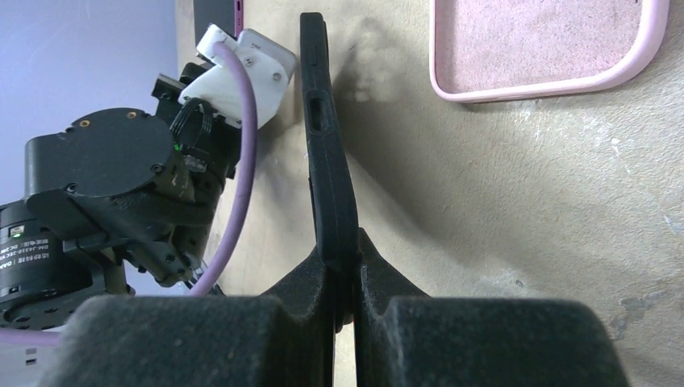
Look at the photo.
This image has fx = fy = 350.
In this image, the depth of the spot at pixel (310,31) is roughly 5.9 inches.
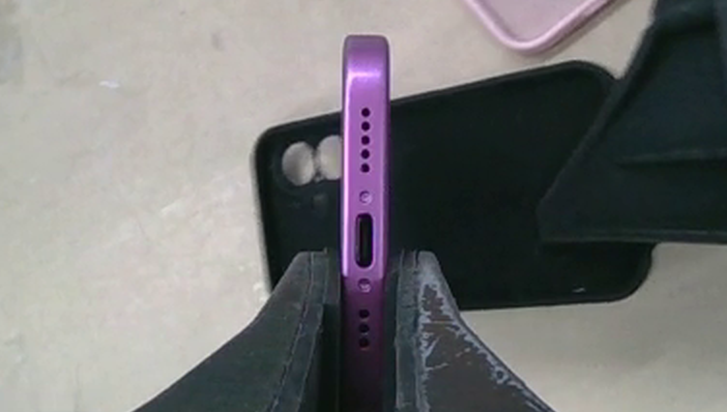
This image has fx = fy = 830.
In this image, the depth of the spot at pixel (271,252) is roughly 13.4 inches.
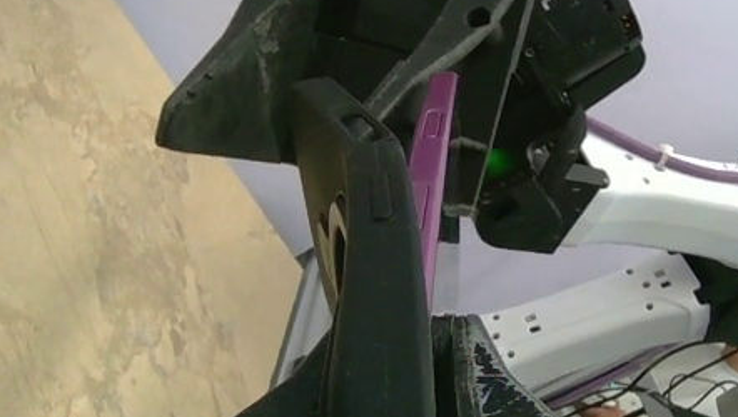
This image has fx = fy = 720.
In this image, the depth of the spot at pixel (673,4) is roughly 27.7 inches.
